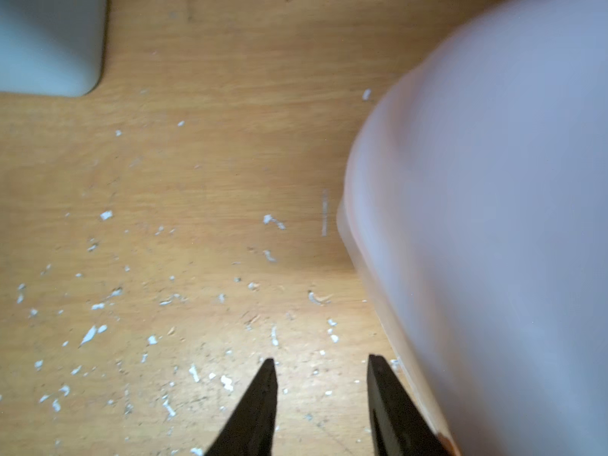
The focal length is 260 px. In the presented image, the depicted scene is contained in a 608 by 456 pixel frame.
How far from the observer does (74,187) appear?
0.648 feet

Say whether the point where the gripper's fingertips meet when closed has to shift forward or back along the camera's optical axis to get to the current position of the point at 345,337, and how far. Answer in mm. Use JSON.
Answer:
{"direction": "forward", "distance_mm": 86}

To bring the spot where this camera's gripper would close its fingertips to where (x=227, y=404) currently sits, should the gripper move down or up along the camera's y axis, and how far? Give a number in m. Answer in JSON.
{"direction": "down", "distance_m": 0.068}

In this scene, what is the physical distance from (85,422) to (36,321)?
76mm

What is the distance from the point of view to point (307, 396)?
0.182 meters

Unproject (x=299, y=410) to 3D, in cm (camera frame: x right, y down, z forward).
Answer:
(-0.3, 12.1, 18.2)

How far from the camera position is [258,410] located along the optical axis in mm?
72

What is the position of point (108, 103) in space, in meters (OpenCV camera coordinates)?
(-0.144, -0.086, 0.197)

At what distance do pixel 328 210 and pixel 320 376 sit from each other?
0.363ft

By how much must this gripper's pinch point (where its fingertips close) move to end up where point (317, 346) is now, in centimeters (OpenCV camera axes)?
(0.4, 2.9, 8.7)

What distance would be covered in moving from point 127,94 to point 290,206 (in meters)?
0.144

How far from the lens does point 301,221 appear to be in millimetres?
186

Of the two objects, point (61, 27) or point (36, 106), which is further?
point (36, 106)

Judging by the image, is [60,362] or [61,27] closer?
[61,27]

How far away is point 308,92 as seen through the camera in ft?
0.616

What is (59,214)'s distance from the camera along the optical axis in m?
0.198

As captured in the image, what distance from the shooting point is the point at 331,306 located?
0.599 ft

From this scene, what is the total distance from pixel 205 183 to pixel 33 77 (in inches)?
4.85

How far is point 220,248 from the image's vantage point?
0.621 feet

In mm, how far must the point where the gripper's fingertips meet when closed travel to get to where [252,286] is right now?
101

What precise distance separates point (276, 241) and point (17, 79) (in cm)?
19.8

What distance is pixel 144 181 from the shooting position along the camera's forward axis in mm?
194

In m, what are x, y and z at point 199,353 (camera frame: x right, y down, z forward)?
(-0.075, 0.084, 0.188)

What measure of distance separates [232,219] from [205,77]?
10.1cm
